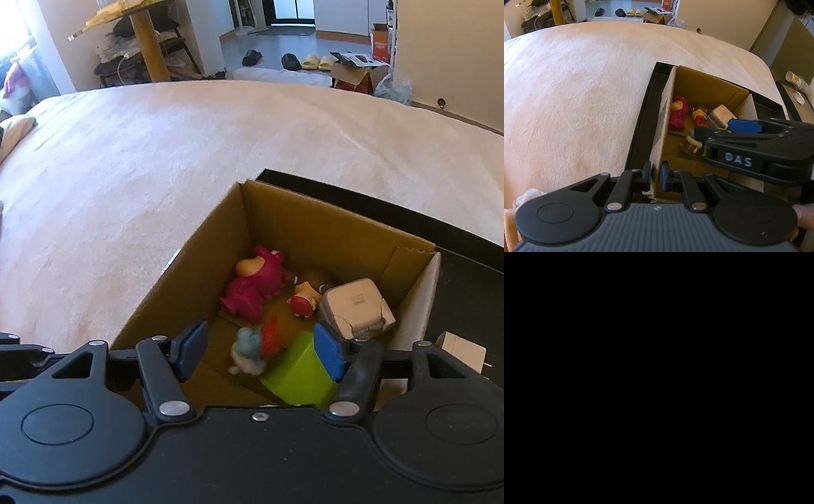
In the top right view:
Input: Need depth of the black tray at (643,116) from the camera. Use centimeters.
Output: 27.2cm
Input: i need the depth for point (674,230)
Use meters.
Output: 0.045m
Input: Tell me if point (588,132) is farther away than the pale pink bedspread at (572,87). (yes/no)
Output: no
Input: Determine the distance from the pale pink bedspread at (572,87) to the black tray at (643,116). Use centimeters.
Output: 19.2cm
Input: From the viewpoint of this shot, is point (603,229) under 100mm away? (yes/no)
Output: yes
